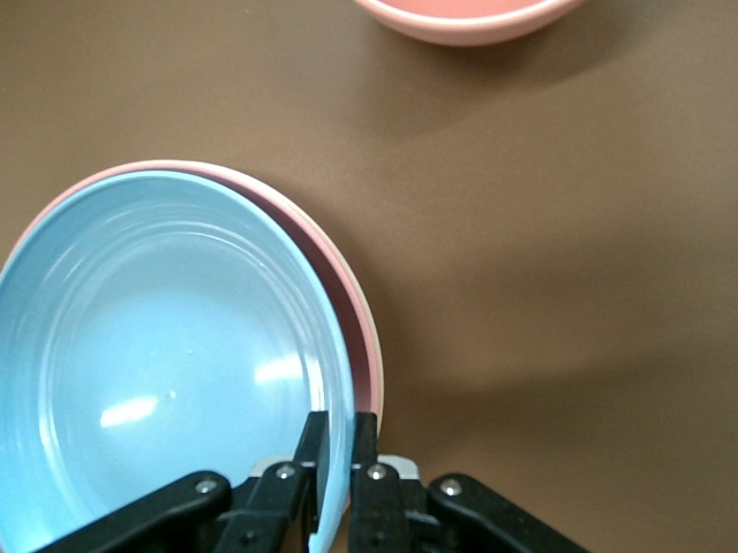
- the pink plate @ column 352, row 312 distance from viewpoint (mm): 159
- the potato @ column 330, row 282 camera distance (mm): no potato visible
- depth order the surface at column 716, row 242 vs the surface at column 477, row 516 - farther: surface at column 716, row 242
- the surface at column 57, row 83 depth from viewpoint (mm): 246
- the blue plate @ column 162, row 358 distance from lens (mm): 171
